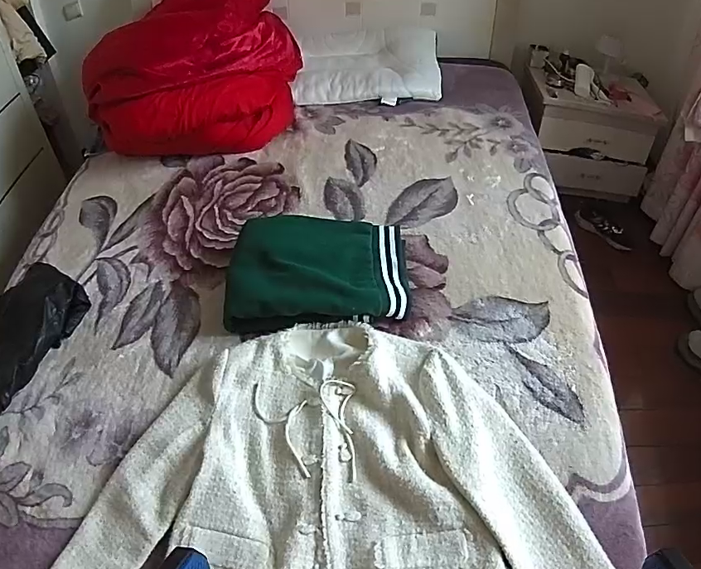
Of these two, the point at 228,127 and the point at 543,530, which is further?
the point at 228,127

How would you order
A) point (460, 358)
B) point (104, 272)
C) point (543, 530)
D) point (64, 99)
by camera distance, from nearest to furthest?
point (543, 530)
point (460, 358)
point (104, 272)
point (64, 99)

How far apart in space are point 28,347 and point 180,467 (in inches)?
18.48

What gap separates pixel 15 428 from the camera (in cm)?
80.7

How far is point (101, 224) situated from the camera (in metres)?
1.222

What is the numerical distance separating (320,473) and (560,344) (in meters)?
0.450

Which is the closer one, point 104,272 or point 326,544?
point 326,544

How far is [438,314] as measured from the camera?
0.864 metres

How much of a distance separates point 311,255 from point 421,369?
29.4 cm

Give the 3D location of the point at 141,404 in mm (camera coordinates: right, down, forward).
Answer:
(-374, 191, 828)

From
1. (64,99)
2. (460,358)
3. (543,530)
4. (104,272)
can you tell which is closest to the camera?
(543,530)

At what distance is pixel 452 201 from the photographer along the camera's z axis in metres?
1.083

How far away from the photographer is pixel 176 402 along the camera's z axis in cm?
78.9

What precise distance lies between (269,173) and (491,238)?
0.553m

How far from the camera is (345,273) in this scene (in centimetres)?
87.8

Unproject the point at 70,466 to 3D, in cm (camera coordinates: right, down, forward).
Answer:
(-49.9, 27.9, 74.6)

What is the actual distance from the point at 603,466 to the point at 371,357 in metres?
0.384

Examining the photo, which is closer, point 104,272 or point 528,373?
point 528,373

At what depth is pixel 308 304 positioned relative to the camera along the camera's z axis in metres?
0.846

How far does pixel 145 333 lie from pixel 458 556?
708 mm

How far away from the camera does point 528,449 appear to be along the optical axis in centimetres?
64.0

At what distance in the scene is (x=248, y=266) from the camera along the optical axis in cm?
91.8

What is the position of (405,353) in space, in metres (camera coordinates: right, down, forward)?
(0.085, 0.106, 0.780)
